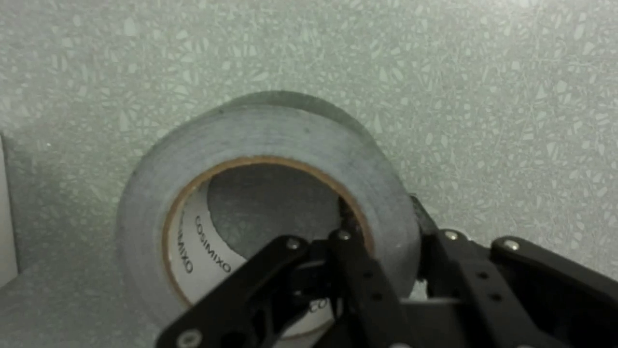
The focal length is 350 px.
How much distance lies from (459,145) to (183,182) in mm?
127

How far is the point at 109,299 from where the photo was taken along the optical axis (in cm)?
21.1

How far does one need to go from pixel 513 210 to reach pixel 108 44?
0.699ft

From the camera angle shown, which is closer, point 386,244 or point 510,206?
point 386,244

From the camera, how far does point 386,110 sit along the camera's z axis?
168 mm

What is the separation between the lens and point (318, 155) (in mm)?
122

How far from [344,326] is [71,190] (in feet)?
0.56

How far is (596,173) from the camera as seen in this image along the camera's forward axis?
17.4 centimetres

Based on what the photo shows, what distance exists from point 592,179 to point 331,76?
0.455 ft

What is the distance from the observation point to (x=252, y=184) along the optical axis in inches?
7.18

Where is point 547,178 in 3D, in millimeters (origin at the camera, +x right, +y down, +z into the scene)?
(117, 1, 176)

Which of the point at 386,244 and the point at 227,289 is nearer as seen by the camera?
the point at 227,289

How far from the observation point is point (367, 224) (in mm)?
129

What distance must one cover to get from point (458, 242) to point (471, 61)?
0.282 ft

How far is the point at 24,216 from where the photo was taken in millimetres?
195

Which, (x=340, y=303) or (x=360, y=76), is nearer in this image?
(x=340, y=303)

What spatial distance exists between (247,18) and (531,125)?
0.461 ft

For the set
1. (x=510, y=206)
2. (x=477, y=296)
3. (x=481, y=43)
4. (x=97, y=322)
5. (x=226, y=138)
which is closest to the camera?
(x=477, y=296)

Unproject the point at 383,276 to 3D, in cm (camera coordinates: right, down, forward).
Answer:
(2.0, 2.8, 9.7)

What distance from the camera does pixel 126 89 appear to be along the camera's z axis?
0.558 ft

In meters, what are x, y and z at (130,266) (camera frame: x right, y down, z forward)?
(-0.069, 0.035, 0.135)

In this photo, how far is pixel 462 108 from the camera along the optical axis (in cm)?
16.7

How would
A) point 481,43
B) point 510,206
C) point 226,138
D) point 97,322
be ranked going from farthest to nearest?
point 97,322 → point 510,206 → point 481,43 → point 226,138
